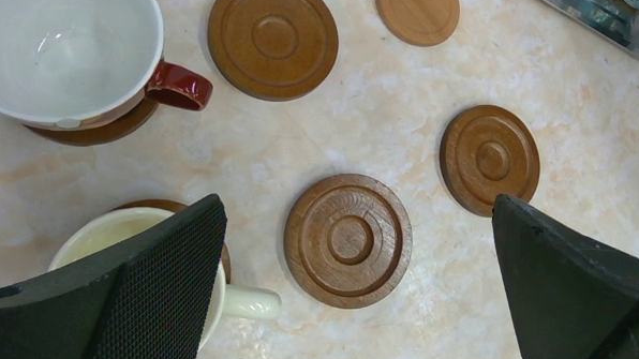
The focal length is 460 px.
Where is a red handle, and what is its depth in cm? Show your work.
Location: (178, 88)
Endpoints: (151, 76), (208, 101)
Size in the image = √((208 − 151)² + (101 − 76)²) = 62 px
Real size ≈ 3.6 cm
Distance = focal length × real size / size in the image = 460 × 3.6 / 62 = 26.7 cm
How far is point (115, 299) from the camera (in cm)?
8.2
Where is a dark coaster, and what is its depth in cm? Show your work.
Location: (348, 242)
Endpoints: (347, 175), (347, 308)
Size in the image = 308 − 175 = 133 px
Real size ≈ 10.7 cm
Distance = focal length × real size / size in the image = 460 × 10.7 / 133 = 37.0 cm
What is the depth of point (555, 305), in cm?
10.1
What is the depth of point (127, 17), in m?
0.30
